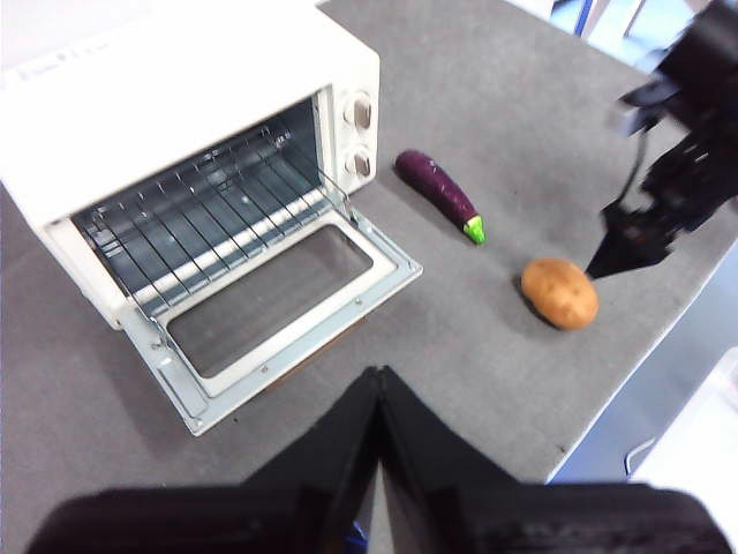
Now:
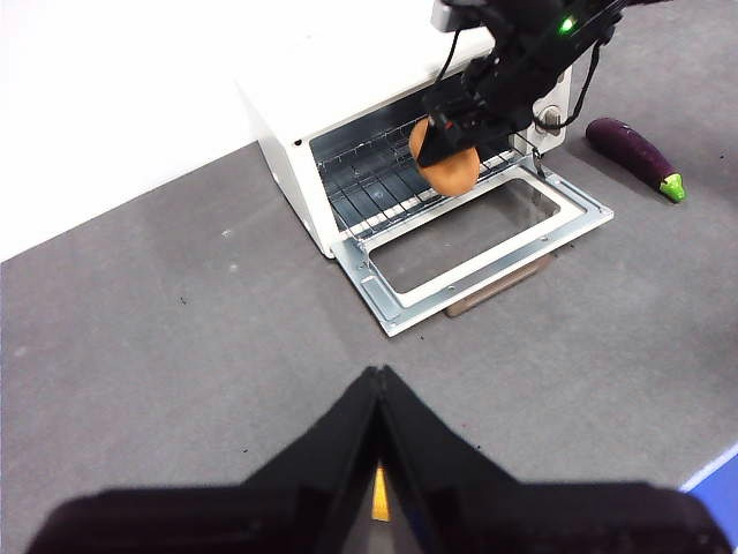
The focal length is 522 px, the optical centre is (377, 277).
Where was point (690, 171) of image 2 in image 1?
[489, 208]
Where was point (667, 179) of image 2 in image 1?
[469, 222]
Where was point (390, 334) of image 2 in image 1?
[196, 433]
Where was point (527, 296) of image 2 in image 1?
[344, 357]
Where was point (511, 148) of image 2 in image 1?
[320, 186]
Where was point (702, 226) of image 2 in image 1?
[500, 270]
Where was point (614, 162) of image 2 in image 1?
[422, 196]
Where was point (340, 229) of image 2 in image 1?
[123, 294]
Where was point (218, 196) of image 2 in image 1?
out of view
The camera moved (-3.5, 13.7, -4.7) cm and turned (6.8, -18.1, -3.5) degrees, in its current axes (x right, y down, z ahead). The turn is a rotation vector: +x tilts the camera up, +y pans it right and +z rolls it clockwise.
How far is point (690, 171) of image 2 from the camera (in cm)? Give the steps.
Match in image 1: (489, 208)
Lens distortion: small
Without the rotation = (489, 208) rotated by (-6.8, 18.1, 3.5) degrees = (682, 279)
Disparity in y = 279 − 171 = 108 px
Pixels from centre = 279 − 277 = 2 px
Depth = (focal length × move down − pixels from centre × move ahead) ÷ disparity = (522 × 13.7 − 2 × (-4.7)) ÷ 108 = (7151.4 − (-9.4)) ÷ 108 = 7160.8 ÷ 108 = 66.3 cm
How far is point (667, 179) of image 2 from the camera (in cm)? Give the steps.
Match in image 1: (469, 222)
Lens distortion: small
Without the rotation = (469, 222) rotated by (-6.8, 18.1, 3.5) degrees = (656, 294)
Disparity in y = 294 − 179 = 115 px
Pixels from centre = 294 − 277 = 17 px
Depth = (focal length × move down − pixels from centre × move ahead) ÷ disparity = (522 × 13.7 − 17 × (-4.7)) ÷ 115 = (7151.4 − (-79.9)) ÷ 115 = 7231.3 ÷ 115 = 62.9 cm
